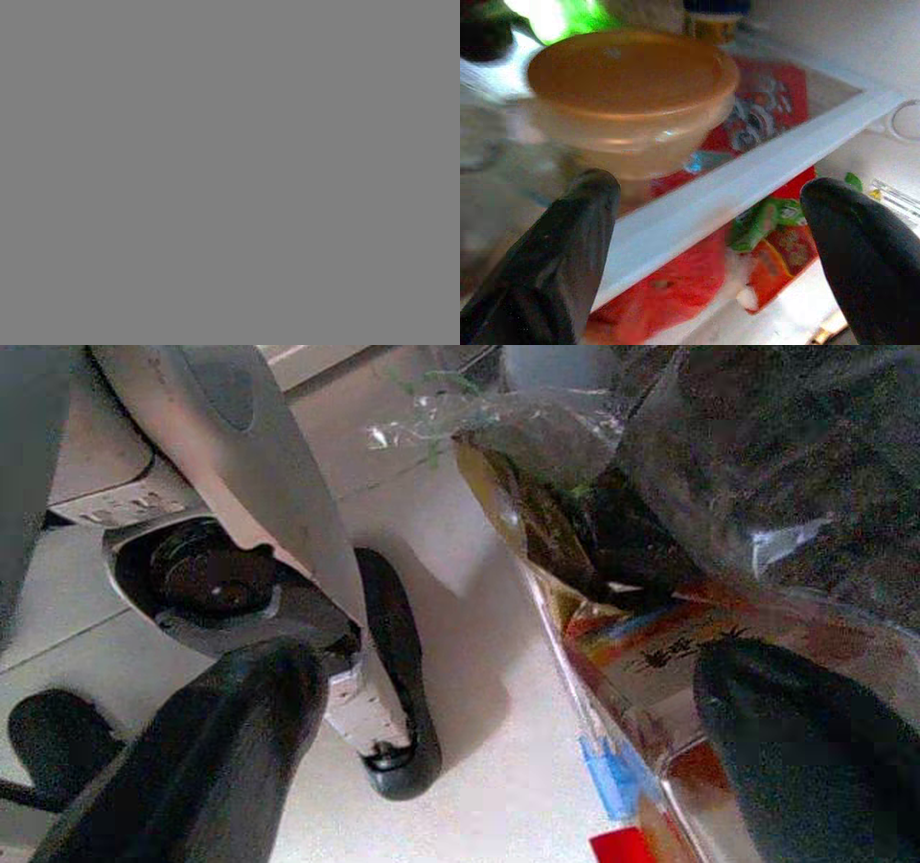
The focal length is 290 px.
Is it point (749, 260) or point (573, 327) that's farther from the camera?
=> point (749, 260)
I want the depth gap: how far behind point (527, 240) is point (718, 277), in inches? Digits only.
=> 9.4
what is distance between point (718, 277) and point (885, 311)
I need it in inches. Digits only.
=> 9.8
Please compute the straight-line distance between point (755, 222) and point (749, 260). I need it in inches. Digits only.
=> 2.1
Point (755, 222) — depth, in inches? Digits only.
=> 13.1
